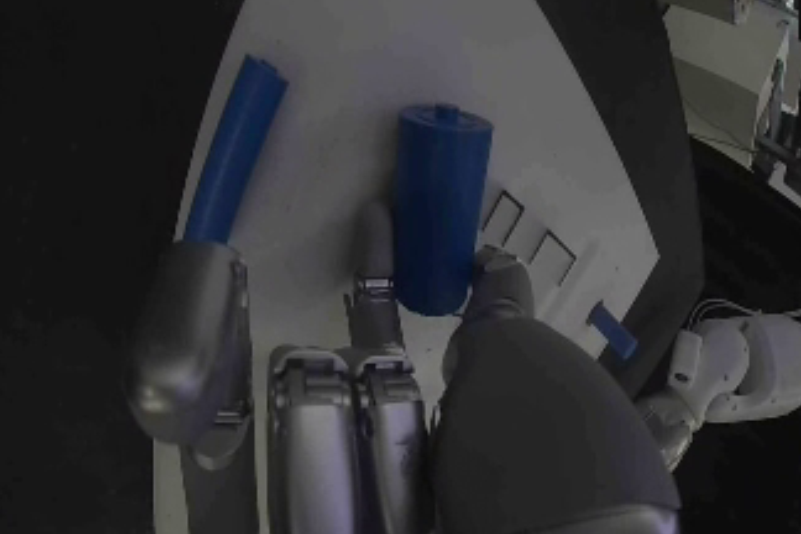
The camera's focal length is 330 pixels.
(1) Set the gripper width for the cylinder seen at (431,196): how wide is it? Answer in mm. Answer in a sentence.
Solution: The width across the cylinder seen at (431,196) works out to 31mm.
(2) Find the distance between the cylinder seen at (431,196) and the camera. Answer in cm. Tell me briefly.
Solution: The depth of the cylinder seen at (431,196) is 10.7cm.
